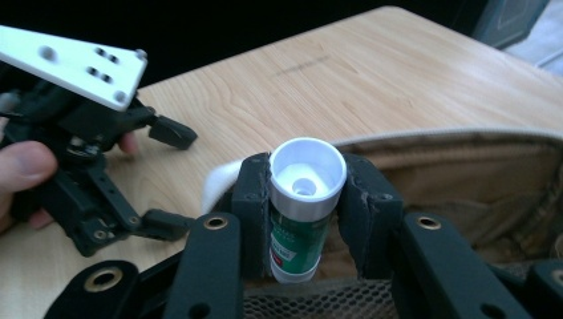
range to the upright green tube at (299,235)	10.1 cm
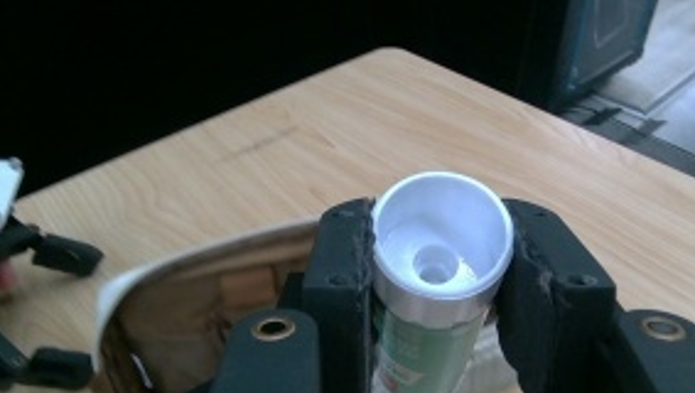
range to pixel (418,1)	142.9 cm
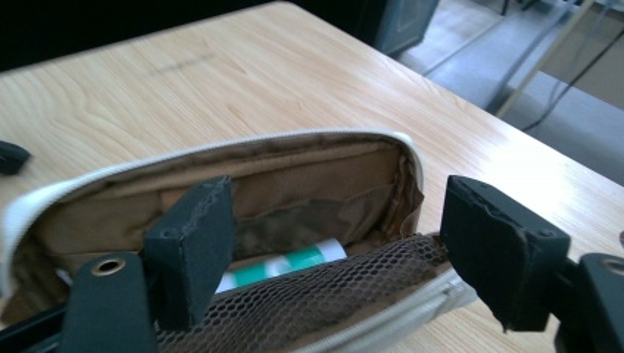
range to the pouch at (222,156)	14.6 cm
